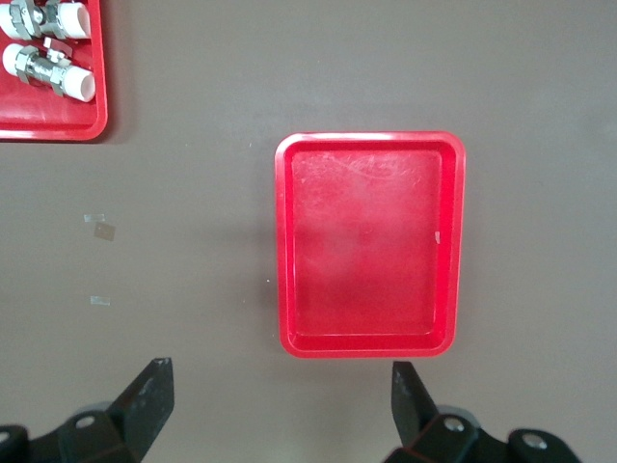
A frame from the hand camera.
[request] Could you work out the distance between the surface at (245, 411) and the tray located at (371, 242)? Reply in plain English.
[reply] distance from the surface at (245, 411) to the tray located at (371, 242) is roughly 35 cm
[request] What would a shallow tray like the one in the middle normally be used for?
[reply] It is normally used for holding or carrying small items.
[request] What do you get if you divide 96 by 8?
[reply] Dividing 96 by 8 gives 12.
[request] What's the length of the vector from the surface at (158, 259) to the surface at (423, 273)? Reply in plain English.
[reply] The surface at (158, 259) and the surface at (423, 273) are 41 cm apart.
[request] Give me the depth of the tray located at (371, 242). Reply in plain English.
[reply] The z-distance from the camera to the tray located at (371, 242) is 56 cm.
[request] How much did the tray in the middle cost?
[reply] Can't tell from a photo.
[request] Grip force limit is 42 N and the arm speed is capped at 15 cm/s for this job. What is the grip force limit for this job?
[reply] 42 N
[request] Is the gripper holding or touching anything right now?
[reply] No, the gripper's jaws are open and not holding or touching anything.
